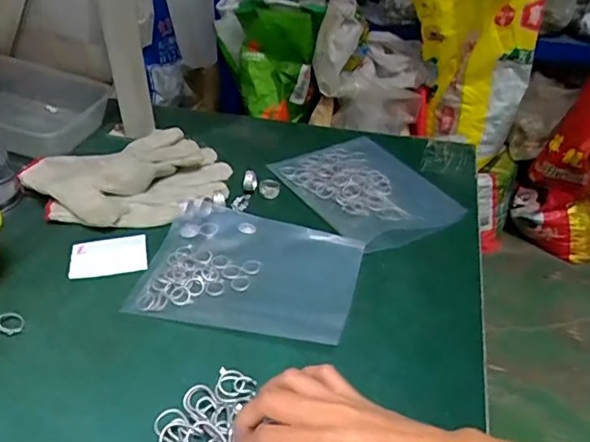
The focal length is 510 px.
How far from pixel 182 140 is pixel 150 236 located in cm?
18.3

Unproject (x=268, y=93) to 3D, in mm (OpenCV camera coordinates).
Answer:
(-83, -397, 1583)

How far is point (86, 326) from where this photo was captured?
1.485 feet

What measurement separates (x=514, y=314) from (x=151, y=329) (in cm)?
124.5

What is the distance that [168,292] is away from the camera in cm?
47.6

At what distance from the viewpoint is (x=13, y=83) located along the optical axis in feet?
2.620

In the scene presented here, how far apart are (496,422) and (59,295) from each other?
3.582 feet

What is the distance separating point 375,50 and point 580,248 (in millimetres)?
893

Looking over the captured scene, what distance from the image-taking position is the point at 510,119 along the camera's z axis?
4.901ft

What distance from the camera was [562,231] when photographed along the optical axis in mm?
1579

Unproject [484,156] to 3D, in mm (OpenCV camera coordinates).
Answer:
(551, -188, 1487)

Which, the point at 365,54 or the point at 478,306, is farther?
the point at 365,54

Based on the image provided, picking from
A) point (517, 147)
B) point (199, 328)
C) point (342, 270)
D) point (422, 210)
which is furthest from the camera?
point (517, 147)

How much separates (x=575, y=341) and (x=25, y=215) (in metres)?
1.352

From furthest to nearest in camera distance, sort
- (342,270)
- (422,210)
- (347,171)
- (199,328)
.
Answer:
(347,171) → (422,210) → (342,270) → (199,328)

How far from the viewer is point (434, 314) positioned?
472 millimetres

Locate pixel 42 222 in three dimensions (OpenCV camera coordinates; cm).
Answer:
(-27.7, 0.1, 56.1)

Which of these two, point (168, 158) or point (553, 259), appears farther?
point (553, 259)

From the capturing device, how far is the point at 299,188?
611mm

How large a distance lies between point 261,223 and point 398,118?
3.783 ft

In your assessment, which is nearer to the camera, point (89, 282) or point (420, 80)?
point (89, 282)

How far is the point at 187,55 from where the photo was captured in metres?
2.691

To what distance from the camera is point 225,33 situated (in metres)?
1.660
